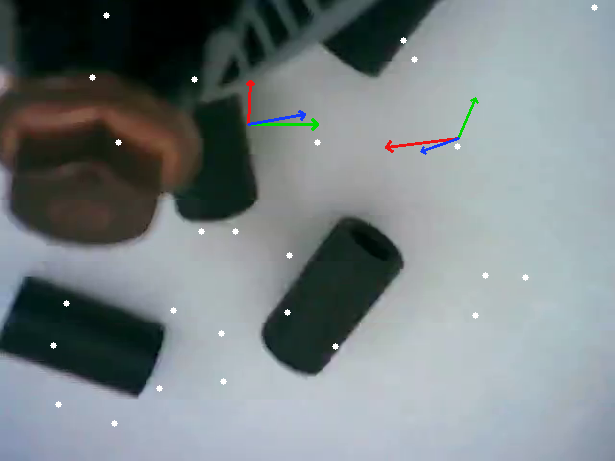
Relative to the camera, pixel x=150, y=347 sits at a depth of 7.8in.
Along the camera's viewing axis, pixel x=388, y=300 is 8.9in out.
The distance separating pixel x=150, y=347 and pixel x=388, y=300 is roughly 4.6in.
